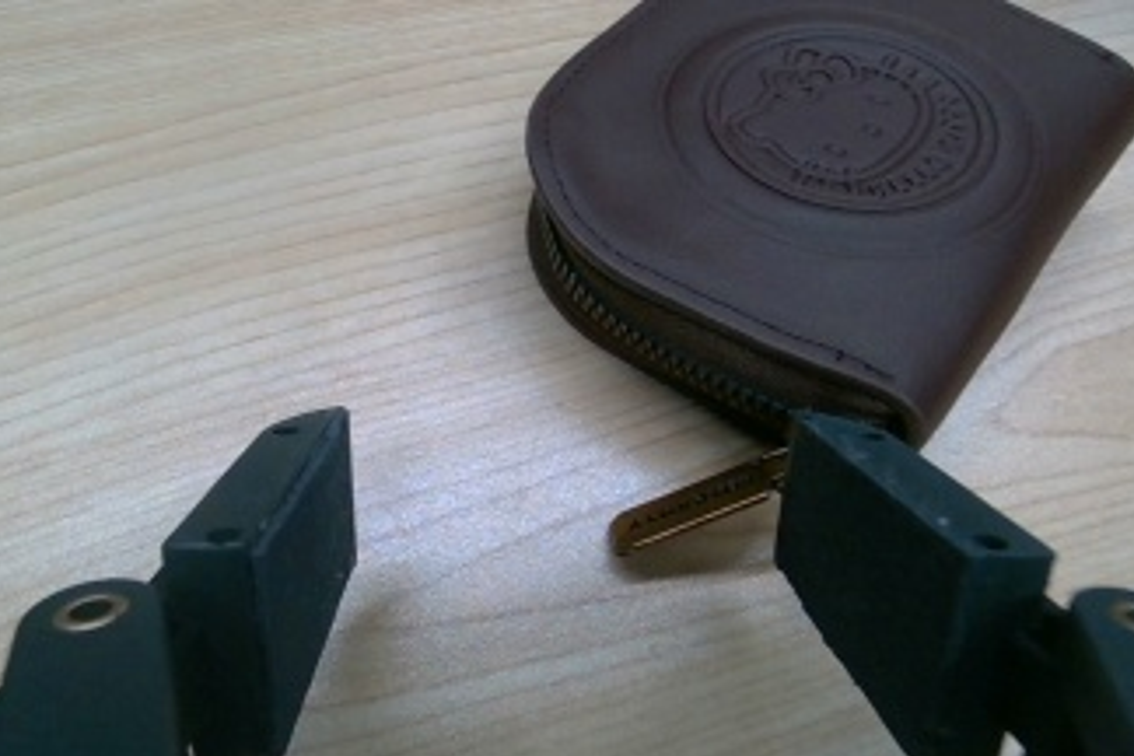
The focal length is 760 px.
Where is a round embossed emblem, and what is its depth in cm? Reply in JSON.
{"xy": [848, 120], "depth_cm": 13.0}
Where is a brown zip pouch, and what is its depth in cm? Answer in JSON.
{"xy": [820, 166], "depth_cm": 12.5}
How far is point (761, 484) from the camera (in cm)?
10.9
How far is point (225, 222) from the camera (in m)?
0.153
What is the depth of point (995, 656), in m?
0.067
